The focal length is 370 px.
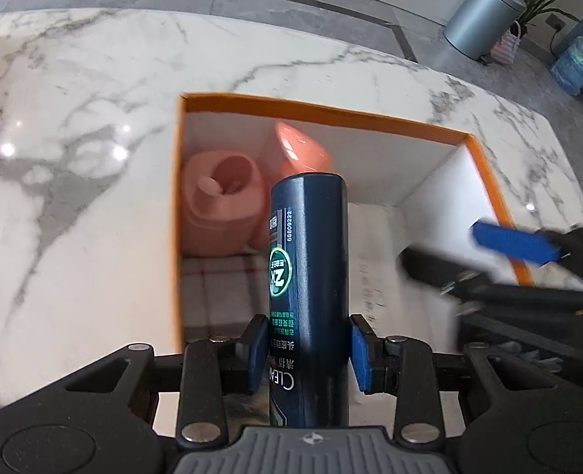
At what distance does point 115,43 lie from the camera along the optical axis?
0.33 metres

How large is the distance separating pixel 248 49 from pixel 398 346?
0.38m

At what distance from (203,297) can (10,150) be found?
0.724 feet

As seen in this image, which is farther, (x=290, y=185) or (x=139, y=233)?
(x=139, y=233)

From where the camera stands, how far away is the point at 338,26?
3.846 ft

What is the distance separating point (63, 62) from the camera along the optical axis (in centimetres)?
30.4

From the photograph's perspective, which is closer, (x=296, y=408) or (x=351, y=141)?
(x=296, y=408)

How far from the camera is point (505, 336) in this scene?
107 mm

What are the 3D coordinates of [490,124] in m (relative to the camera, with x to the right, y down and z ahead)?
(0.288, -0.165, 0.473)

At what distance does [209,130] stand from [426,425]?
0.625 ft

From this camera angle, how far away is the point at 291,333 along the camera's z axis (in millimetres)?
128

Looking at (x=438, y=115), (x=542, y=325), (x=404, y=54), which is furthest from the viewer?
(x=404, y=54)

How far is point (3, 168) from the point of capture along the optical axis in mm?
241

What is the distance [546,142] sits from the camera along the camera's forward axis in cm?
52.5

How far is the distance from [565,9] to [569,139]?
92.3cm

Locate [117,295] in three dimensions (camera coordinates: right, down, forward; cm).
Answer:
(-12.0, 4.0, 23.5)

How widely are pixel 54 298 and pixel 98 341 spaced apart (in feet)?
0.15

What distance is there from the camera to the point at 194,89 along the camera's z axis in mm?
334

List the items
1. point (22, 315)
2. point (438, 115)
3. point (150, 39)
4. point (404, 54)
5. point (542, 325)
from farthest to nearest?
1. point (404, 54)
2. point (438, 115)
3. point (150, 39)
4. point (22, 315)
5. point (542, 325)

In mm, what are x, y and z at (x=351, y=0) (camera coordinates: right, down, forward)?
(234, -977, 1309)

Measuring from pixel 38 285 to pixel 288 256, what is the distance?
0.20 m

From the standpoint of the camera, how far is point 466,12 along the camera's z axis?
1291mm

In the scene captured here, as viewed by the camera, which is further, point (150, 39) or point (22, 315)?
point (150, 39)
